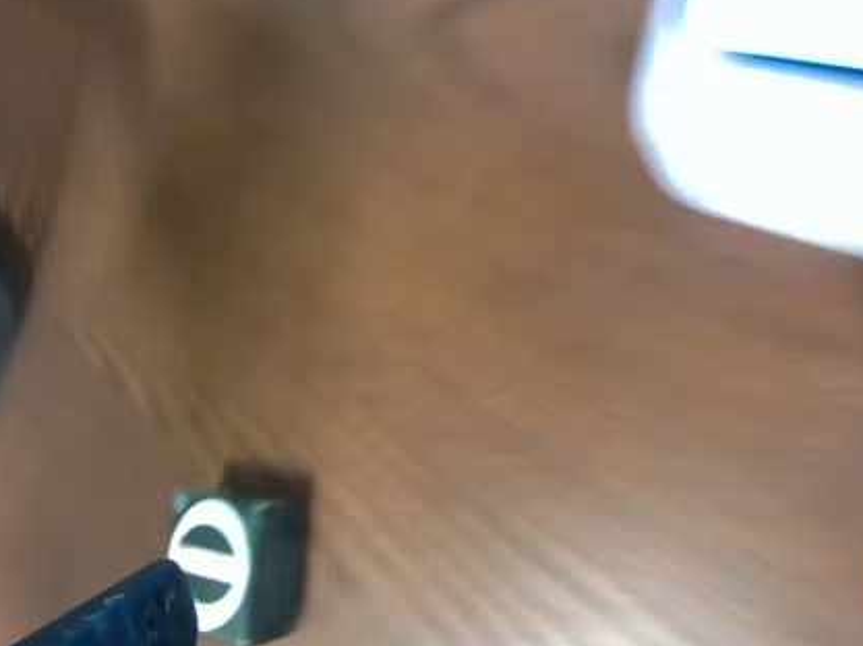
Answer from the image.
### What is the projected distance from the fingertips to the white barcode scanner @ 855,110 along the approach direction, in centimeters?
8.9

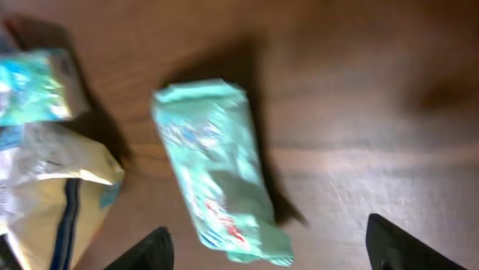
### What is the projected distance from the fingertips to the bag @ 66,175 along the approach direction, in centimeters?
9.9

